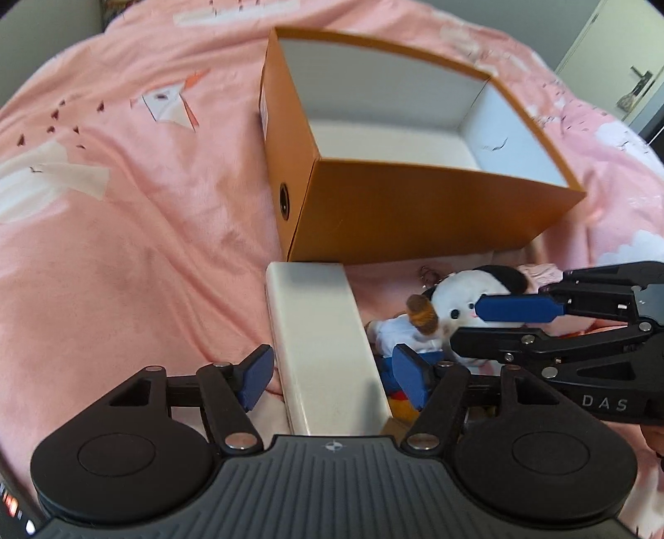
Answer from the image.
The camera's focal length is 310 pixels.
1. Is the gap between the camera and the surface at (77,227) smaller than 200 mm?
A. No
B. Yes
B
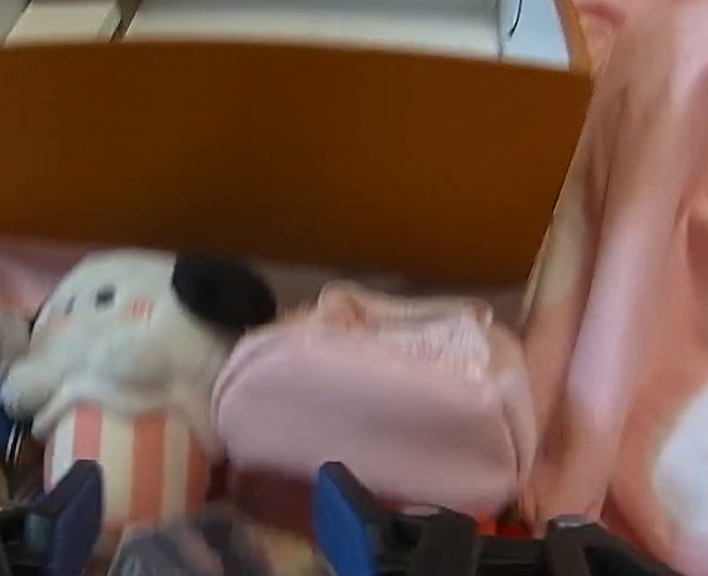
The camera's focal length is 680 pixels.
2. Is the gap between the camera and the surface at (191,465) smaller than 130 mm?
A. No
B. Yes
A
